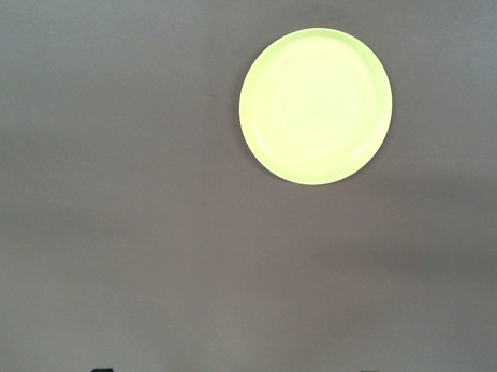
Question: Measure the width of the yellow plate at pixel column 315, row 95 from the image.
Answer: Approximately 18.5 centimetres

